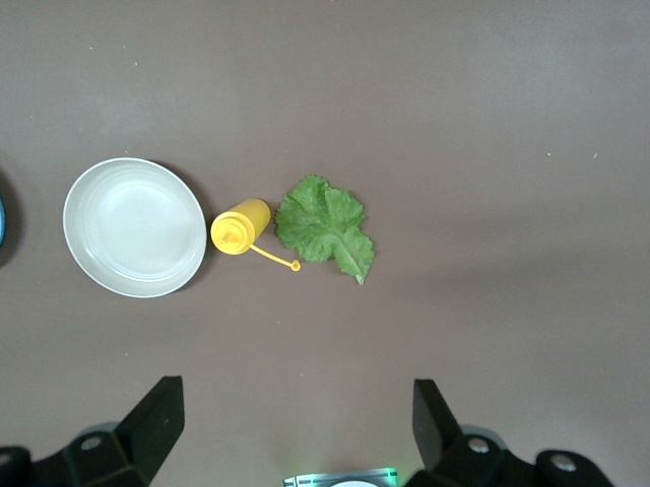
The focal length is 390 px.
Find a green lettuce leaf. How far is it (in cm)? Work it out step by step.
Position in the image: (319, 217)
Edge pixels: (282, 202), (372, 250)
Size in pixels = sqrt((372 - 282)^2 + (250 - 202)^2) = 102 px
Physical size ≈ 14.3 cm
Distance = focal length * physical size / size in pixels = 390 * 14.3 / 102 = 54.7 cm
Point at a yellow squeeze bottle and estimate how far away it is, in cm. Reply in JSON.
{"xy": [238, 227], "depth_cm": 41.0}
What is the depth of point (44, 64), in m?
0.508
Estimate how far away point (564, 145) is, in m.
0.533
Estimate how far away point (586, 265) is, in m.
0.577
